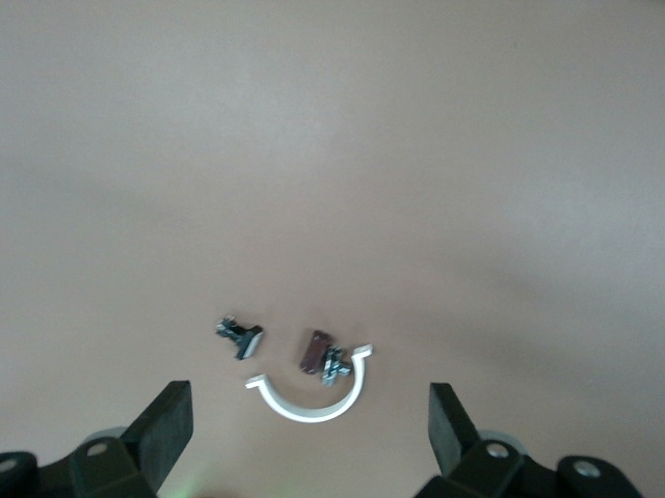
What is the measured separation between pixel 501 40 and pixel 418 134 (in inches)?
6.10

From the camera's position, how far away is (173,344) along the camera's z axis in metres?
0.639

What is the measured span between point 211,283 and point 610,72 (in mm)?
617

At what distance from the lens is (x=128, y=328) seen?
64.1 cm

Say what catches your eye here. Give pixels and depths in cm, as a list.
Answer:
- smaller black clip (241,334): 60.8 cm

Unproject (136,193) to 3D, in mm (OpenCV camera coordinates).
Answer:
(-298, -90, 599)

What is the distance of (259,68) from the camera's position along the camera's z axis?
1.806ft

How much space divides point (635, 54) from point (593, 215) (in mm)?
205

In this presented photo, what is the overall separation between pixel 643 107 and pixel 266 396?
0.658 meters

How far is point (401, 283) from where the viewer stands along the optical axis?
0.587 m

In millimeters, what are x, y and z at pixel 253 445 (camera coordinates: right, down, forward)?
(-136, 317, 659)

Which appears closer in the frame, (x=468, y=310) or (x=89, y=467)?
(x=89, y=467)

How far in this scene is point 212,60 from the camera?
1.818 feet

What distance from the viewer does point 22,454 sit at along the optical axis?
11.1cm

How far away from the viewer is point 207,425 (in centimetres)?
66.0

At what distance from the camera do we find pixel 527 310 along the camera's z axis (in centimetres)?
57.7

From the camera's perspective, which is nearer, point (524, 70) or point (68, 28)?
point (524, 70)
